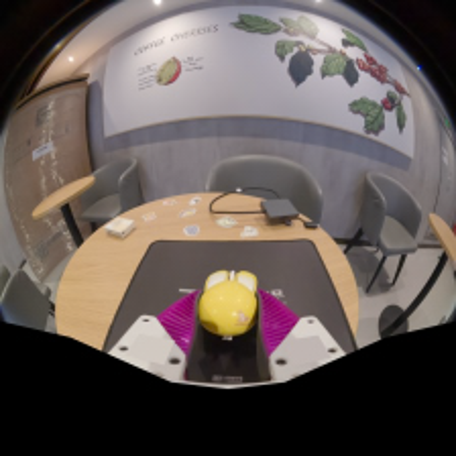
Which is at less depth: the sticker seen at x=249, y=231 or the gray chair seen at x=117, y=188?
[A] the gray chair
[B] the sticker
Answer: B
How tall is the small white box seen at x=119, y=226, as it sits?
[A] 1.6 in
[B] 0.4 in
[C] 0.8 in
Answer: C
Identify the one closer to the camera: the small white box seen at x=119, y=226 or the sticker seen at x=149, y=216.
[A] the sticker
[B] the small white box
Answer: B
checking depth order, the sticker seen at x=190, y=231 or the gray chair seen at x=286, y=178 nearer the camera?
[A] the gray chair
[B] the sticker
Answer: B
